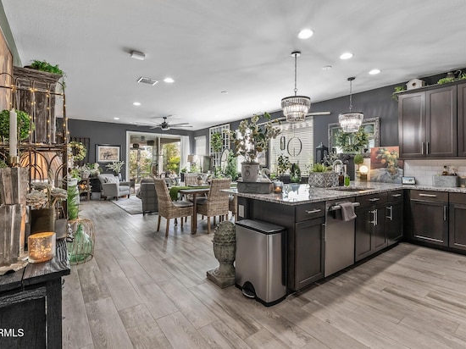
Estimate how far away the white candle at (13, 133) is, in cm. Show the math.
Endpoints: (13, 108), (13, 157)
True span ≈ 21.9 cm
Apparent span = 157 - 108 = 49 px
Focal length ≈ 250 px
Depth = focal length · true span / apparent span = 250 · 21.9 / 49 = 111.7 cm
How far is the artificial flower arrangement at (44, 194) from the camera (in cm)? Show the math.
Endpoints: (26, 196), (67, 192)
True span ≈ 23.9 cm
Apparent span = √((67 - 26)² + (196 - 192)²) = 41 px
Depth = focal length · true span / apparent span = 250 · 23.9 / 41 = 145.7 cm
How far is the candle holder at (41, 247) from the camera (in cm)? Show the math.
Endpoints: (41, 232), (41, 262)
True span ≈ 12.9 cm
Apparent span = 262 - 232 = 30 px
Depth = focal length · true span / apparent span = 250 · 12.9 / 30 = 107.5 cm
